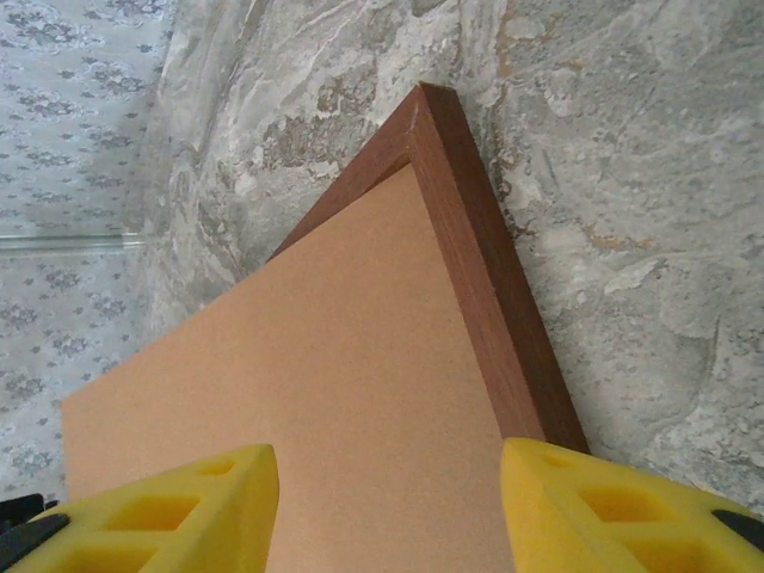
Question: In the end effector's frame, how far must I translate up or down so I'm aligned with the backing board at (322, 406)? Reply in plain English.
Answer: In the gripper's own frame, the vertical correction needed to align with the backing board at (322, 406) is 5.4 centimeters down.

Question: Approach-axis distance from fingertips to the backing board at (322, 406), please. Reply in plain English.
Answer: The along-axis distance from the fingertips to the backing board at (322, 406) works out to 8.3 centimeters.

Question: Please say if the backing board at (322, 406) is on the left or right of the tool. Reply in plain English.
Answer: With respect to the fingers, the backing board at (322, 406) is located on the left.

